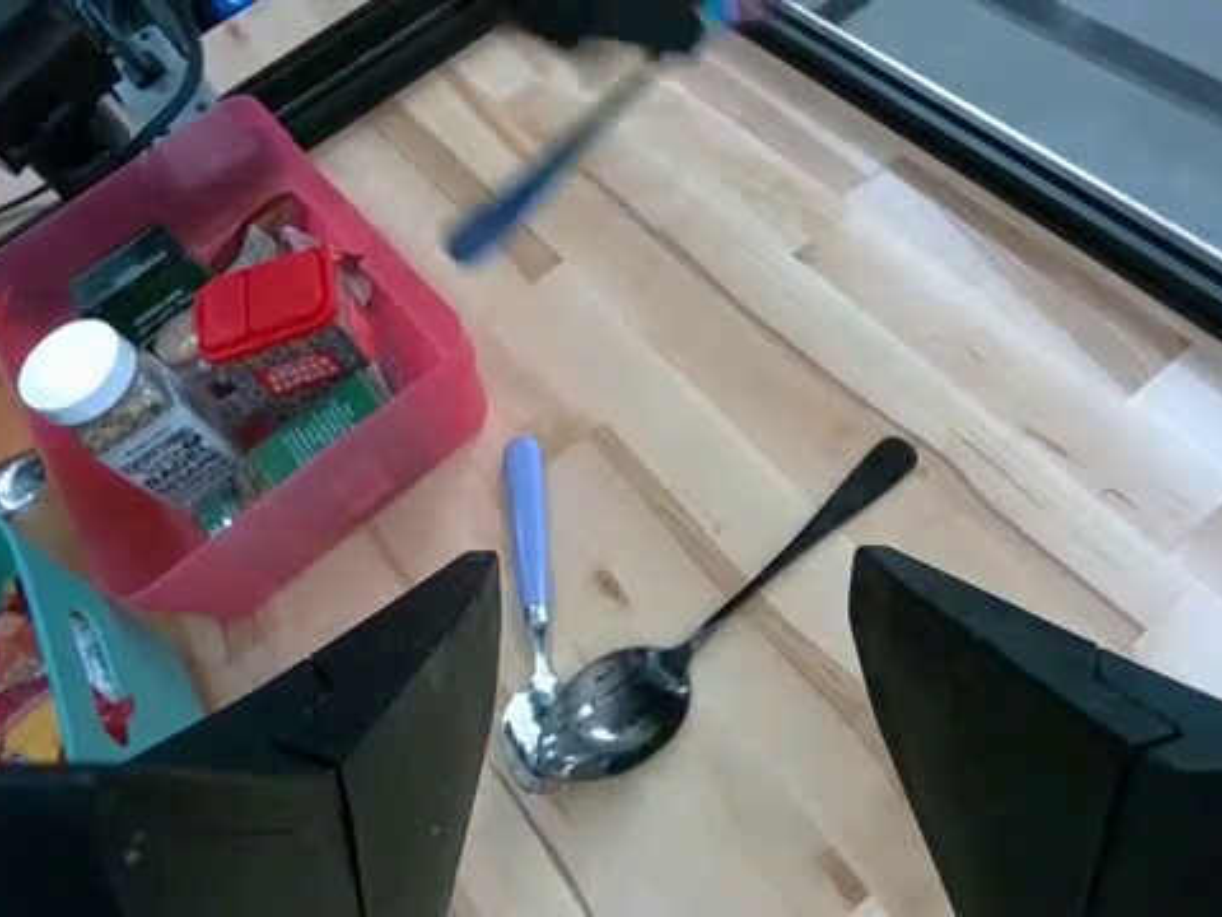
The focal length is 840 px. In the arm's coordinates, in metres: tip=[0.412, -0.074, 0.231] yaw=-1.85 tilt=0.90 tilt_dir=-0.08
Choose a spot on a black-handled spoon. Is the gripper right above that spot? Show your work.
Black-handled spoon: at (678, 658)
Going straight down, the gripper lands at: (800, 809)
Error right in the picture ≈ -0.043 m
Error up in the picture ≈ 0.059 m
Picture right, in the arm's axes = (cos(yaw), sin(yaw)) = (cos(-1.85), sin(-1.85)) = (-0.276, -0.961)
Picture up, in the arm's axes = (-sin(yaw), cos(yaw)) = (0.961, -0.276)
Move = error right * picture right + error up * picture up = -0.043 * (-0.276, -0.961) + 0.059 * (0.961, -0.276) = (0.069, 0.025) m
Goal = tip + move = (0.412, -0.074) + (0.069, 0.025) = (0.481, -0.049) m
Length of the move = sqrt(0.069^2 + 0.025^2) = 0.073 m
Lined up (within 0.02 m)? 0.073 >= 0.02, so no
